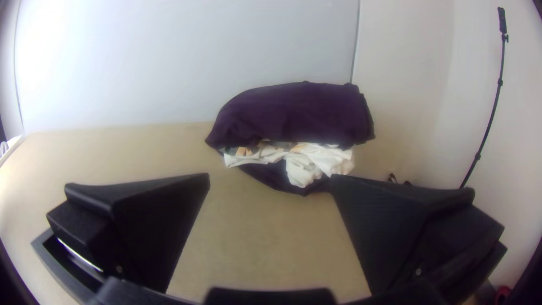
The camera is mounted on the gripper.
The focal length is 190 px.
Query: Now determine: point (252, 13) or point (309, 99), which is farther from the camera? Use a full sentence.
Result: Seen from the camera, of point (252, 13) and point (309, 99) the further one is point (252, 13).
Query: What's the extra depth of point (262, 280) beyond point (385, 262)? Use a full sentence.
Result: The distance from the camera to point (262, 280) minus the distance to point (385, 262) comes out to 11.9 centimetres.
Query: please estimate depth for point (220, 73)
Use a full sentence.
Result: In this image, the depth of point (220, 73) is roughly 61.6 centimetres.
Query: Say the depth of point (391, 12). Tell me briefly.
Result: In camera coordinates, point (391, 12) has a depth of 65.8 centimetres.
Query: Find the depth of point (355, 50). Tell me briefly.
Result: Point (355, 50) is at a depth of 70.4 centimetres.
